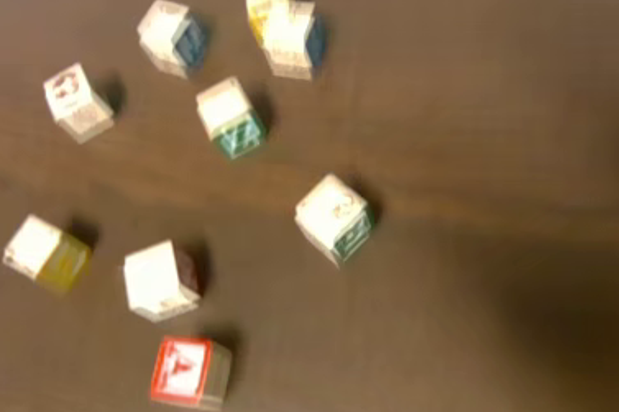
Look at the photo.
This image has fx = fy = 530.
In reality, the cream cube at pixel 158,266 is 0.040 m wide.
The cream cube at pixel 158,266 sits 0.306 m from the camera.
